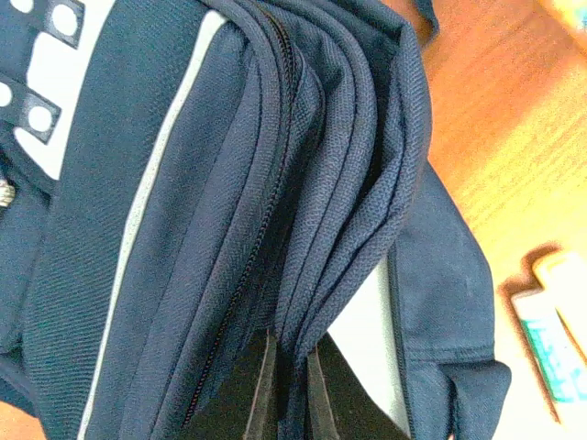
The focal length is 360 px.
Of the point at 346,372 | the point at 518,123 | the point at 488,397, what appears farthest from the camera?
the point at 518,123

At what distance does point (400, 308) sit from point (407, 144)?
0.133 m

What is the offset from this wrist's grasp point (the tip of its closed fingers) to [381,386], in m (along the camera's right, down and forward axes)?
(0.053, 0.062, 0.114)

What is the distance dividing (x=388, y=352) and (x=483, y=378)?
53mm

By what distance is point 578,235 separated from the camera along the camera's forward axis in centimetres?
21.2

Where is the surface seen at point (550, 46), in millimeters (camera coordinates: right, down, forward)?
(163, -110, 221)

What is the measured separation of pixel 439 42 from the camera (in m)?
0.242

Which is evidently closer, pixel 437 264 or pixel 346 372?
pixel 346 372

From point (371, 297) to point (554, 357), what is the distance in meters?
0.106

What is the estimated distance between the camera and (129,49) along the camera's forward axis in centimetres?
20.1

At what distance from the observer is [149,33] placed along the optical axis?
19.5 centimetres

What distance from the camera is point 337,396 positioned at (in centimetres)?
6.2

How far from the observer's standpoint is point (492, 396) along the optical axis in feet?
0.644

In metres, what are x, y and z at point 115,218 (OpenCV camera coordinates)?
(-0.093, -0.002, 0.190)

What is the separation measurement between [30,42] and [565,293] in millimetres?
357

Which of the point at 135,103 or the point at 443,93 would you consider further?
the point at 443,93

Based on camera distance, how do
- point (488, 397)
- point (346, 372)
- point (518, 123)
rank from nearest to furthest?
point (346, 372) < point (488, 397) < point (518, 123)

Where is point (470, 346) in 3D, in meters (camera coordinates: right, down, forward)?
(0.104, 0.072, 0.205)

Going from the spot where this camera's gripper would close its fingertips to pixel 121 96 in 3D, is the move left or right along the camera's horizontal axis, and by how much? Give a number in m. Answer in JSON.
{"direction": "left", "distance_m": 0.097}

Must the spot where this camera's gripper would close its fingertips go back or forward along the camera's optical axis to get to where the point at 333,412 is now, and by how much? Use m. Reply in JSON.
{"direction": "back", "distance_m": 0.036}

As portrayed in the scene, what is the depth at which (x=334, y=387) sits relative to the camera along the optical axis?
6.4 cm

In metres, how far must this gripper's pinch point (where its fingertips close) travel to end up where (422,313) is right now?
0.134

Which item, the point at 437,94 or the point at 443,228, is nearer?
the point at 443,228

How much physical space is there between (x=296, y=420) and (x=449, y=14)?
0.267m

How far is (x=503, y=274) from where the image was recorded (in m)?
0.224

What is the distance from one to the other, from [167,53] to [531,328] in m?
0.255

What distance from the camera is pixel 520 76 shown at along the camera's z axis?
8.89 inches
